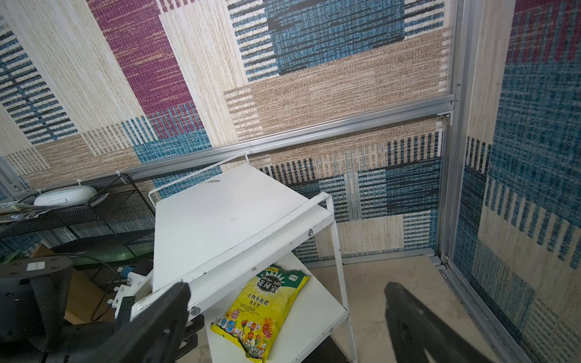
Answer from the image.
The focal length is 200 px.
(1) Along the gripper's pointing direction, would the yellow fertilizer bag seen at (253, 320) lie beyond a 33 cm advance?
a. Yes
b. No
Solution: b
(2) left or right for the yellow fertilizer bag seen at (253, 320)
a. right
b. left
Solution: b
